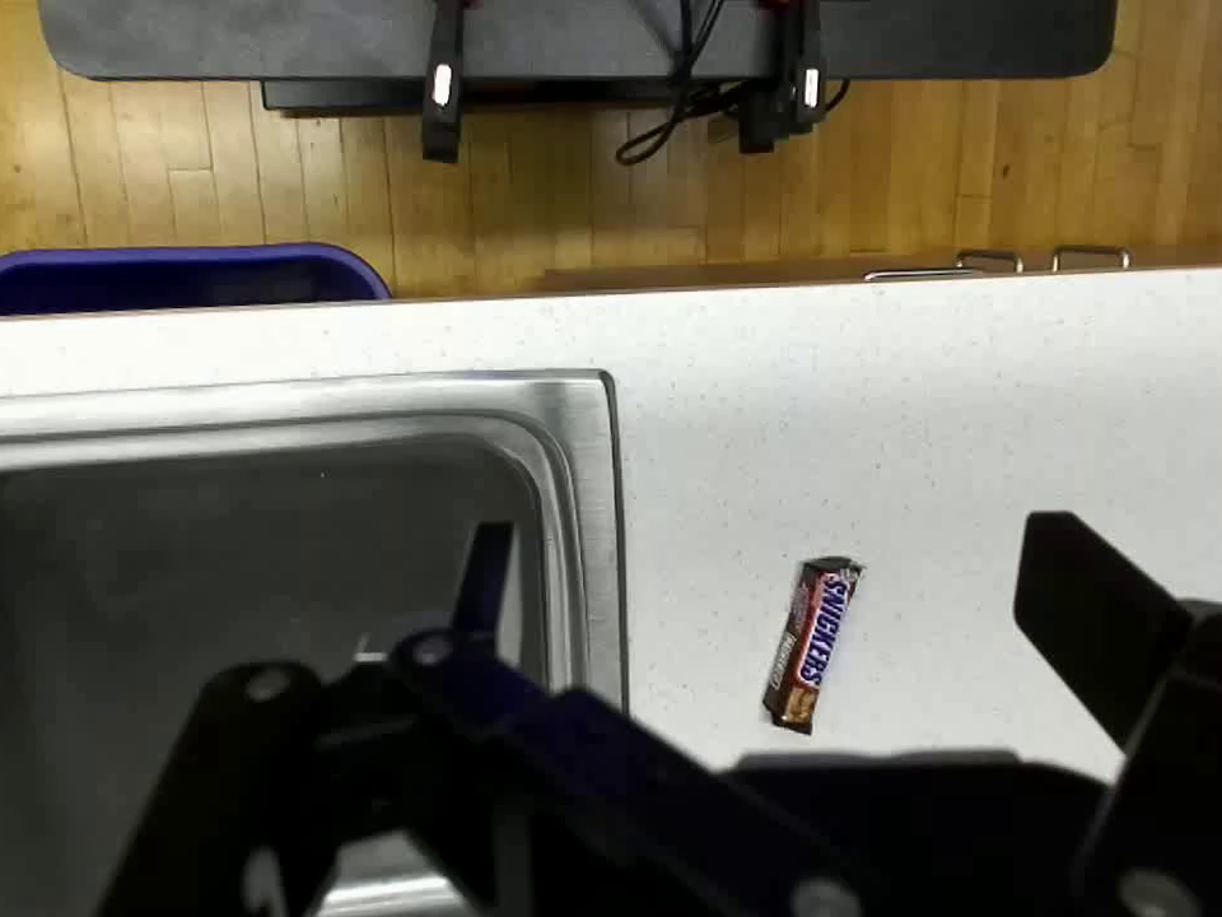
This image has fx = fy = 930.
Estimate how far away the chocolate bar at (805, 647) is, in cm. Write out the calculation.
Real size: about 12.0 cm
Edges: (781, 725), (835, 556)
Size in pixels = sqrt((835 - 781)^2 + (725 - 556)^2) = 177 px
Distance = focal length * real size / size in pixels = 930 * 12.0 / 177 = 63.1 cm
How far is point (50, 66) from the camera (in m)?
1.245
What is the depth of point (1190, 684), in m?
0.097
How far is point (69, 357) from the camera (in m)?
0.501
